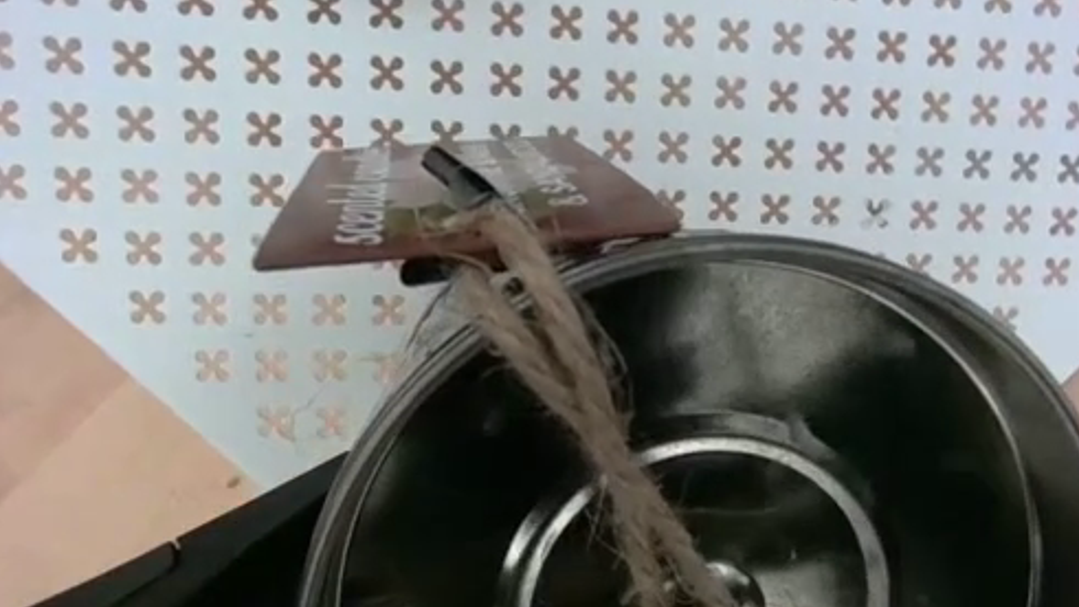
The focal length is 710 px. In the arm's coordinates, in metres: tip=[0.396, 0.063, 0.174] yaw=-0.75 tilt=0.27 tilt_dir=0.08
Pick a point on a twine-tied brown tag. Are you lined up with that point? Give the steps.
Twine-tied brown tag: pixel (455, 203)
Going straight down, the gripper lands at: (625, 471)
Gap right in the image: about -0.026 m
Gap up in the image: about 0.039 m
Image right, in the arm's axes = (cos(yaw), sin(yaw)) = (cos(-0.75), sin(-0.75)) = (0.732, -0.682)
Image up, in the arm's axes = (-sin(yaw), cos(yaw)) = (0.682, 0.732)
Move = gap right * image right + gap up * image up = -0.026 * (0.732, -0.682) + 0.039 * (0.682, 0.732) = (0.008, 0.046) m
New position = tip + move = (0.396, 0.063) + (0.008, 0.046) = (0.404, 0.109) m
Length of the move = sqrt(0.008^2 + 0.046^2) = 0.047 m
Lined up (within 0.02 m)? 0.047 >= 0.02, so no
